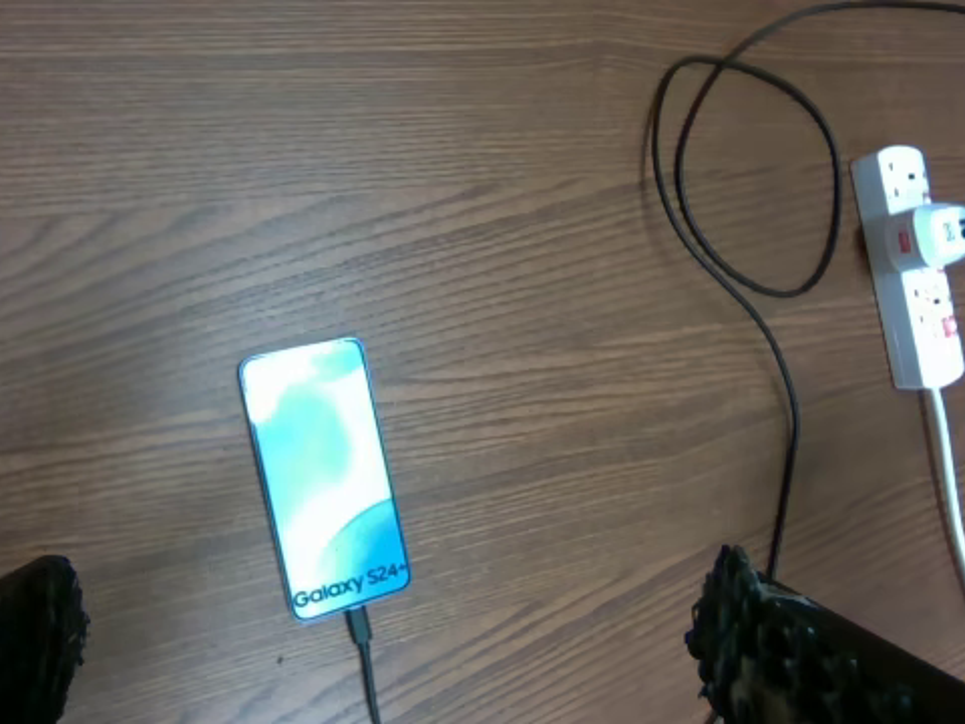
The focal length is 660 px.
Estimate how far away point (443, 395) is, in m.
0.427
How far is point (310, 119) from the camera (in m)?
0.409
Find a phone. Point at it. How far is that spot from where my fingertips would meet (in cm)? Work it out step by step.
Where the fingertips would meet: at (395, 594), depth ≈ 9.5 cm
Phone: at (304, 383), depth ≈ 38.9 cm
Ahead = object depth − fingertip depth = 38.9 − 9.5 = 29.4 cm
Right of the fingertips ≈ -5.7 cm
Down from the fingertips ≈ -2.2 cm
Straight-line distance = √(ahead² + right² + down²) = √(29.4² + (-5.7)² + (-2.2)²) = 30.0 cm
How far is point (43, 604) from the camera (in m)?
0.086
